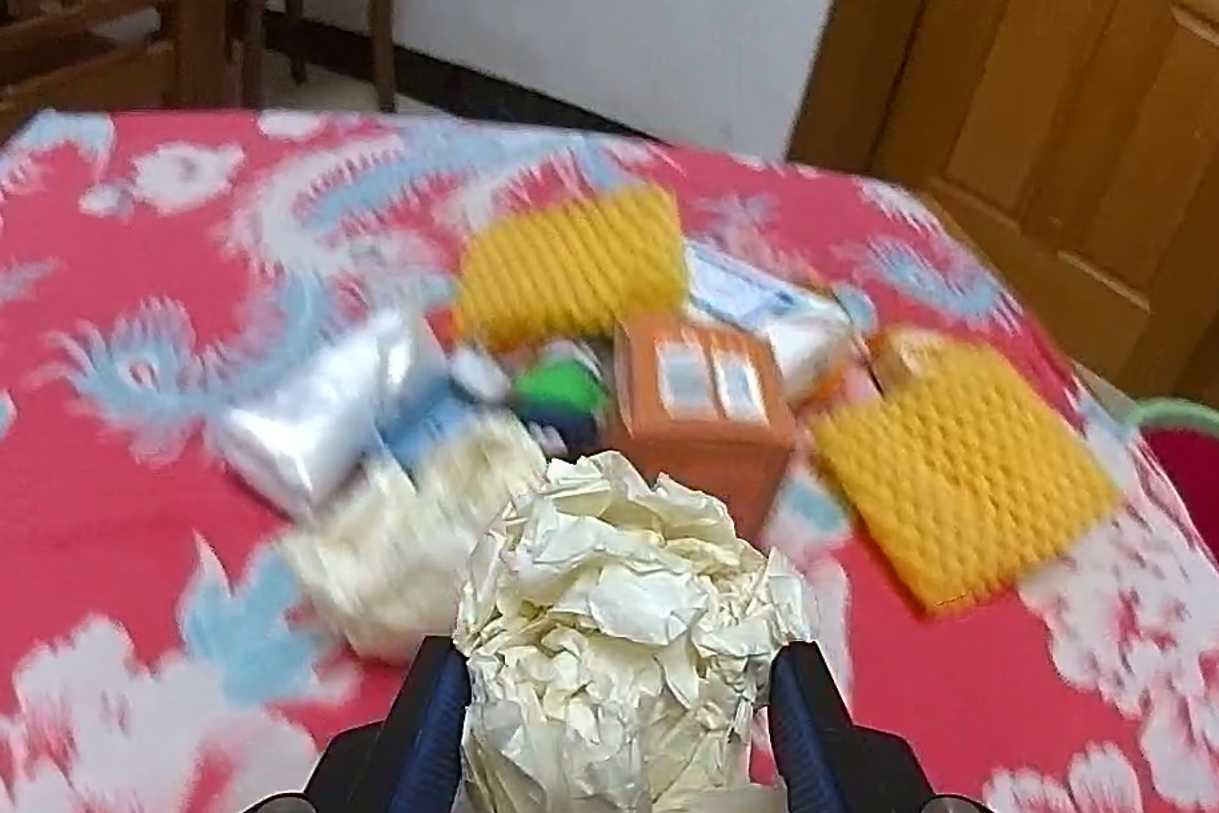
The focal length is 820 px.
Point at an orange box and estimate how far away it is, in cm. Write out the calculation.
Position in the image: (701, 404)
Edges: (613, 383), (792, 455)
Size in the image = √((792 - 613)² + (455 - 383)²) = 193 px
Actual size ≈ 4.9 cm
Depth = focal length × actual size / size in the image = 820 × 4.9 / 193 = 20.8 cm
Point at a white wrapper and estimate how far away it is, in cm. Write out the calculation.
Position in the image: (620, 632)
Edges: (473, 689), (753, 722)
Size in the image = √((753 - 473)² + (722 - 689)²) = 282 px
Actual size ≈ 3.8 cm
Depth = focal length × actual size / size in the image = 820 × 3.8 / 282 = 11.0 cm
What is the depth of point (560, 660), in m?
0.103
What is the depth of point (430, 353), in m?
0.246
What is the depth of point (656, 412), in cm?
20.0
